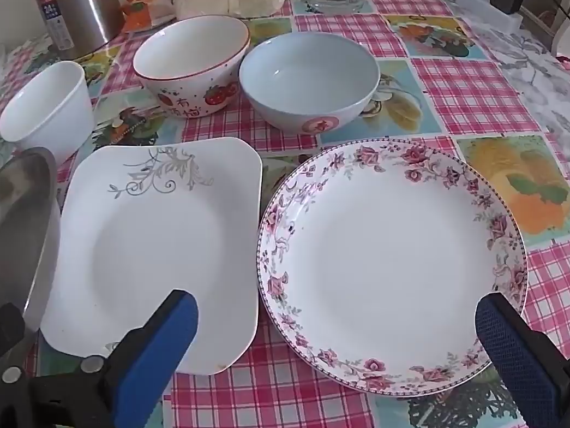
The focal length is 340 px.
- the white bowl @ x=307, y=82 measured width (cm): 11
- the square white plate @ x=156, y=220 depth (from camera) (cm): 23
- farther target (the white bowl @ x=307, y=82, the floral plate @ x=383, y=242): white bowl
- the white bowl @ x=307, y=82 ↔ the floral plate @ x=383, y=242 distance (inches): 6
